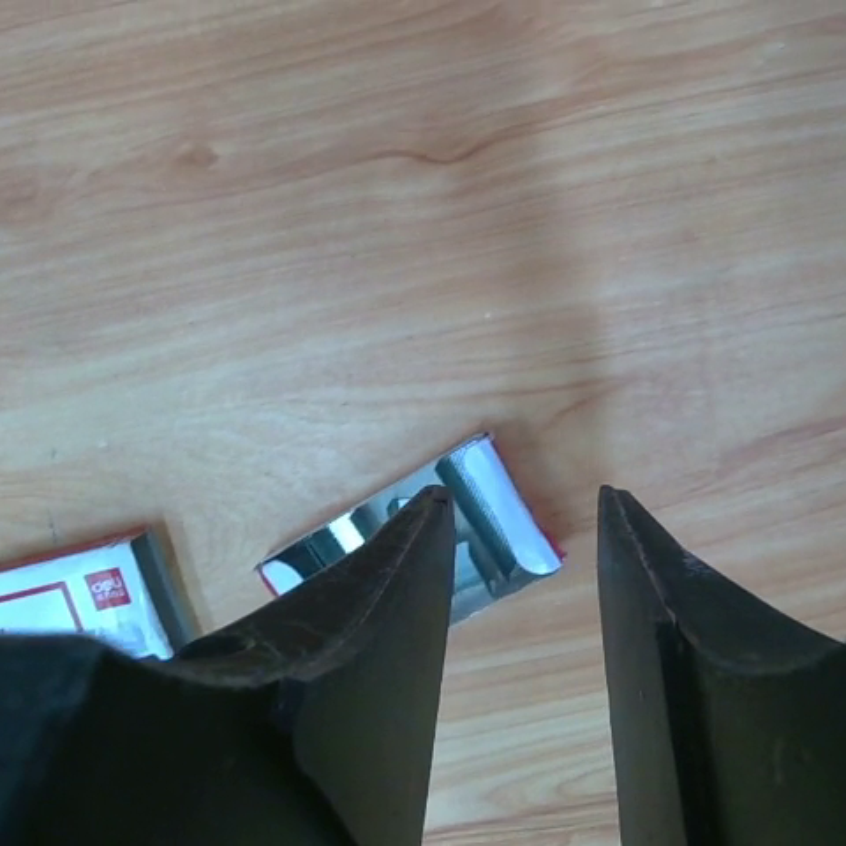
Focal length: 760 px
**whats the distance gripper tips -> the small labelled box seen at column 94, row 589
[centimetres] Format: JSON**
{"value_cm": 11.5}

